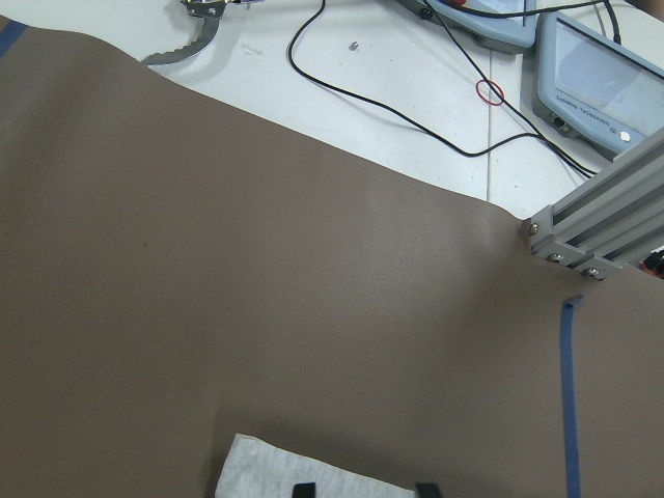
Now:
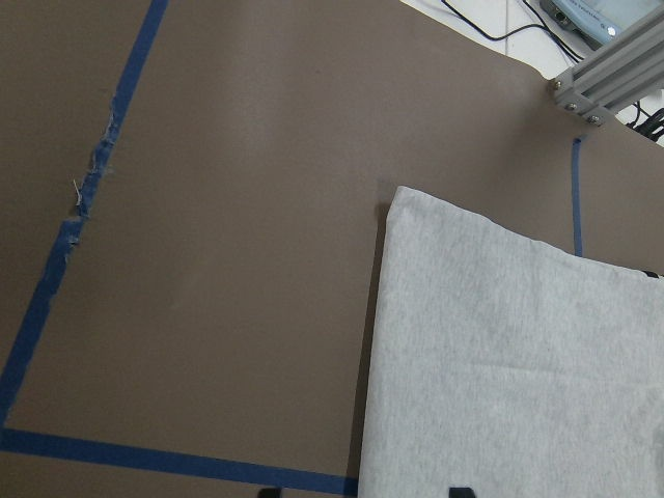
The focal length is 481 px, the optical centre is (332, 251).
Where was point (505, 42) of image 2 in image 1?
[487, 157]
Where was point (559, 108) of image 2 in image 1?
[538, 260]
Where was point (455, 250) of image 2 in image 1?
out of view
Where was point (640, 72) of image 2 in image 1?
[647, 217]
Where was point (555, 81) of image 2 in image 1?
[530, 223]
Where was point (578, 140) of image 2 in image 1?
[569, 305]
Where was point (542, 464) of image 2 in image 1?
out of view
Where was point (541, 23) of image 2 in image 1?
[534, 131]
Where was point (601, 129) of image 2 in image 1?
[604, 284]
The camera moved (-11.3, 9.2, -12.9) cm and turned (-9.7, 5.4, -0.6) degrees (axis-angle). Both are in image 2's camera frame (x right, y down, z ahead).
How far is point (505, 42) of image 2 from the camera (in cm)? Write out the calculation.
Match in image 1: (487, 157)
Lens distortion: small
Without the rotation = (487, 157) rotated by (9.7, -5.4, 0.6) degrees = (446, 74)
Disparity in x = 446 - 505 = -59 px
Pixels from centre = 446 - 332 = 114 px
Depth = (focal length × move right - pixels from centre × move ahead) / disparity = (481 × (-11.3) - 114 × (-12.9)) / (-59) = (-5435.3 - (-1470.6)) / (-59) = -3964.7 / (-59) = 67.2 cm
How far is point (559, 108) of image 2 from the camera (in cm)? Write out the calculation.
Match in image 1: (538, 260)
Lens distortion: small
Without the rotation = (538, 260) rotated by (9.7, -5.4, 0.6) degrees = (488, 181)
Disparity in y = 181 - 108 = 73 px
Pixels from centre = 181 - 251 = -70 px
Depth = (focal length × move down - pixels from centre × move ahead) / disparity = (481 × 9.2 - (-70) × (-12.9)) / 73 = (4425.2 - 903) / 73 = 3522.2 / 73 = 48.2 cm
